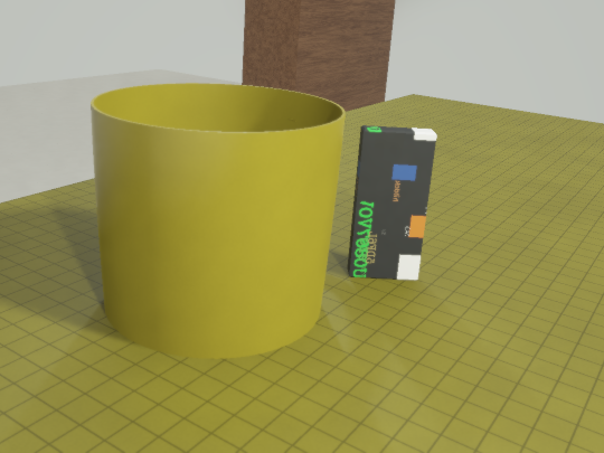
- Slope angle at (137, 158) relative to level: 89 degrees
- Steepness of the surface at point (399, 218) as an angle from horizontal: 90 degrees
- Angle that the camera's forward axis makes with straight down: 69 degrees
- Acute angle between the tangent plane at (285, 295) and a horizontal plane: 87 degrees
